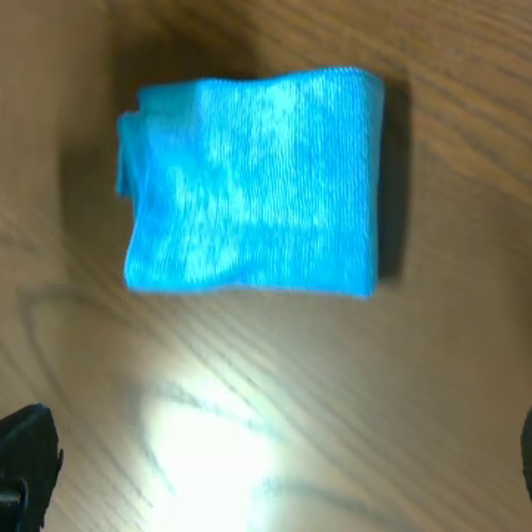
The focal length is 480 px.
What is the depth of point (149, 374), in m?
0.305
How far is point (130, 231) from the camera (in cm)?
32.6
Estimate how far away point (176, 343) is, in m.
0.303
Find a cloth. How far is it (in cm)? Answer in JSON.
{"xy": [249, 154], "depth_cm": 25.8}
